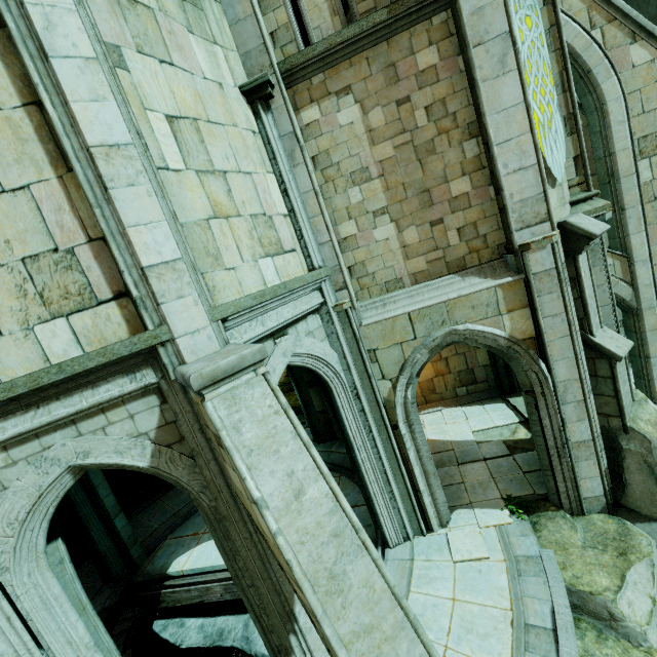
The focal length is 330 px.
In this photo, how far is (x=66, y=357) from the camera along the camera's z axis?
167 inches

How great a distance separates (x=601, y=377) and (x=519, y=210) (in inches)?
162

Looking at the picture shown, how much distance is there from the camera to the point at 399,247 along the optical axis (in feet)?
24.2

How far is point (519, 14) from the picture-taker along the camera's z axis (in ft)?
19.7

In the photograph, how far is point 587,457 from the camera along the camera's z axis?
7.20m

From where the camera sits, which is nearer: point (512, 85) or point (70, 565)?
point (70, 565)

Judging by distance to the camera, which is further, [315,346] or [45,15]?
[315,346]

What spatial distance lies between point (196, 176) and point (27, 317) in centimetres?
301

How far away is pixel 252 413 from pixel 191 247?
2.73 meters

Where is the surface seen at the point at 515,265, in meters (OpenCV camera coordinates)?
(3.79, -1.28, 6.65)

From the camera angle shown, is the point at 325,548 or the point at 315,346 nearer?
the point at 325,548

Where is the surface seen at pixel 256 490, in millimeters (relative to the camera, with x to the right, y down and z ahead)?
(-719, 1605, 3262)

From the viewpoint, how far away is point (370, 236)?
7.43 meters

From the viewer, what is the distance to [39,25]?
3.54m

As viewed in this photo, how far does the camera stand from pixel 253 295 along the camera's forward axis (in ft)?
17.1

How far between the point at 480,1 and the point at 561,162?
3287 millimetres

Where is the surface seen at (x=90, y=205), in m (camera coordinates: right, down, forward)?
(-2.82, -1.46, 3.90)

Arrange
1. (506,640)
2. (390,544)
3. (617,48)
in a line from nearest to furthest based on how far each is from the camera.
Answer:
(506,640) < (390,544) < (617,48)

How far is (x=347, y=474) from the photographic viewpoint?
11711 millimetres

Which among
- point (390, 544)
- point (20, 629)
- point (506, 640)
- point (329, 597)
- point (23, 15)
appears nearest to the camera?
point (329, 597)

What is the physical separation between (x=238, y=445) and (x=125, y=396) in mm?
2058

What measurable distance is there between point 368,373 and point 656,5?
2219 cm

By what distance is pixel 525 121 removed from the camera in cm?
601
